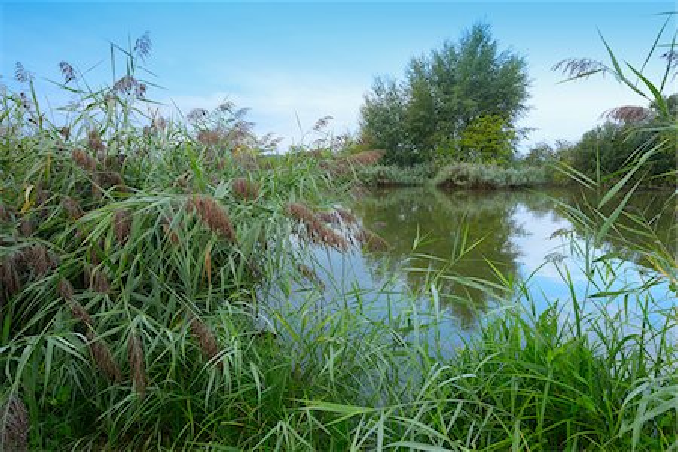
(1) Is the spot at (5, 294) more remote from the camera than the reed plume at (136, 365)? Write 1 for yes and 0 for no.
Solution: 1
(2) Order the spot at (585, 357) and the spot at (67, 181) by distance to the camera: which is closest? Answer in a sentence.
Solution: The spot at (585, 357) is nearer.
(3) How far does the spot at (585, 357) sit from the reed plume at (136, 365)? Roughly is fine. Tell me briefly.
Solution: Straight line: 5ft.
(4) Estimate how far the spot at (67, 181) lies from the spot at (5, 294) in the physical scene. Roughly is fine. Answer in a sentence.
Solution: It's about 2ft.
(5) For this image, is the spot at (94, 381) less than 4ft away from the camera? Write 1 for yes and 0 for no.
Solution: 0
